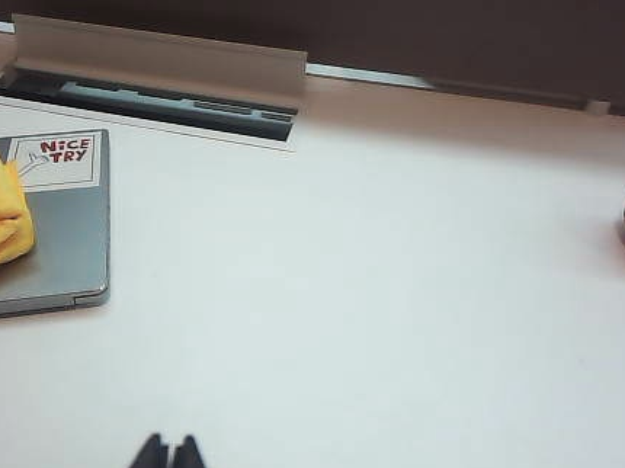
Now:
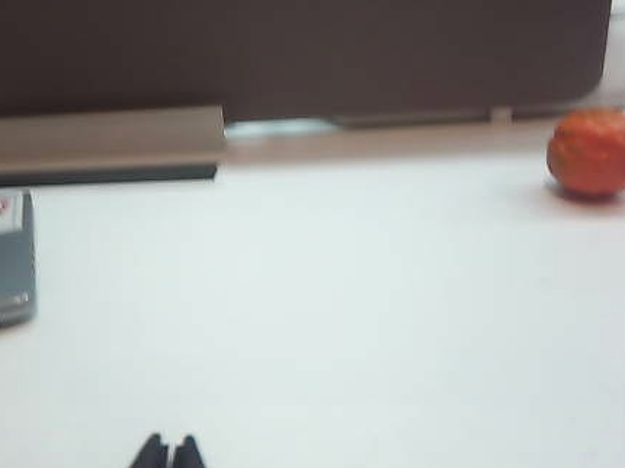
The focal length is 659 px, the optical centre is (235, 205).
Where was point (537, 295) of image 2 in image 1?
[572, 379]
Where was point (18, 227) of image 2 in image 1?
[96, 181]
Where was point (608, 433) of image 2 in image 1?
out of view
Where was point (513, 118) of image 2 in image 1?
[610, 112]
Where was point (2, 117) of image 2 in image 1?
[82, 15]
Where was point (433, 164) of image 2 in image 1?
[513, 166]
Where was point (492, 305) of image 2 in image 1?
[527, 383]
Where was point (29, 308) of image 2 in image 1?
[104, 294]
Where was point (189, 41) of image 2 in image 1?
out of view
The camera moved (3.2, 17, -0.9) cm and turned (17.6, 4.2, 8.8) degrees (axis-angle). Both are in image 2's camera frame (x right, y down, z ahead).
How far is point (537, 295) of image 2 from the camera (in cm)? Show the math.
Match in image 1: (572, 379)
Lens distortion: small
Corrected for the turn = (572, 379) rotated by (-17.6, -4.2, -8.8) degrees = (591, 551)
Shift in y = 551 - 295 = 256 px
Pixels from centre = 551 - 205 = 346 px
Depth = (focal length * move down - pixels from centre * move ahead) / shift = (659 * 17 - 346 * (-0.9)) / 256 = (11203 - (-311.4)) / 256 = 11514.4 / 256 = 45.0 cm
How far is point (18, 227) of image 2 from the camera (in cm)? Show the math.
Match in image 1: (96, 181)
Lens distortion: small
Corrected for the turn = (96, 181) rotated by (-17.6, -4.2, -8.8) degrees = (51, 416)
Shift in y = 416 - 227 = 189 px
Pixels from centre = 416 - 205 = 211 px
Depth = (focal length * move down - pixels from centre * move ahead) / shift = (659 * 17 - 211 * (-0.9)) / 189 = (11203 - (-189.9)) / 189 = 11392.9 / 189 = 60.3 cm
